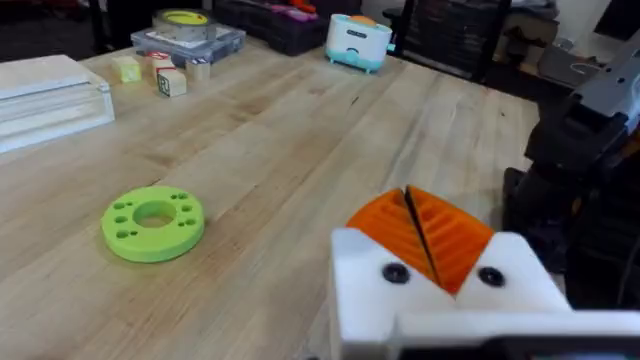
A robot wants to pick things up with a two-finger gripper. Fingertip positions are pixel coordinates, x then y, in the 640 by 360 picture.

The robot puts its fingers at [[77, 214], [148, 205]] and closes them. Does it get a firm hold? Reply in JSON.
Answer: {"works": false, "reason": "finger_hits_object"}

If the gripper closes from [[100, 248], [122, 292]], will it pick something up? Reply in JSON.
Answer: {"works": false, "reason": "finger_hits_object"}

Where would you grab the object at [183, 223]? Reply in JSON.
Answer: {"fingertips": [[152, 279], [155, 222]]}

